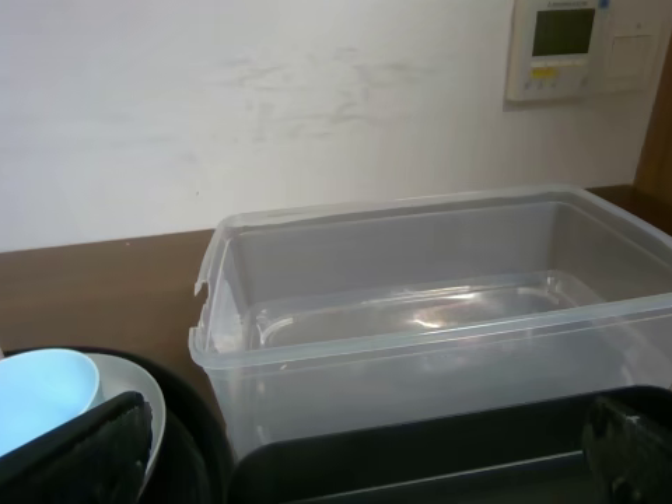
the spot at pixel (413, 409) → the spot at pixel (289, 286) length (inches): 7
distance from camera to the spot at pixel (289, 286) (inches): 16
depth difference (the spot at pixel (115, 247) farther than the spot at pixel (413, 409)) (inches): 13
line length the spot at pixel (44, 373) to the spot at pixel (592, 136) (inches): 28
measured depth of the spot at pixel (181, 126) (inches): 22
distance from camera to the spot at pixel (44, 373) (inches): 10
